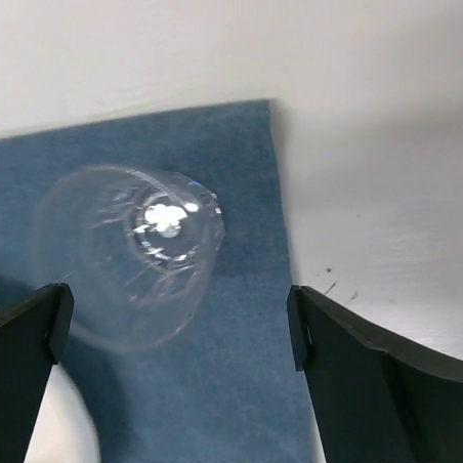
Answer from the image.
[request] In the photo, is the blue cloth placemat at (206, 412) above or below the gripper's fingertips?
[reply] Below
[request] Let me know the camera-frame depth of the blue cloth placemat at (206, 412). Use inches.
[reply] Approximately 10.9 in
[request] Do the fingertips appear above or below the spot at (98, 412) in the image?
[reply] Above
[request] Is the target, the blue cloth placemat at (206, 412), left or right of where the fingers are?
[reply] Right
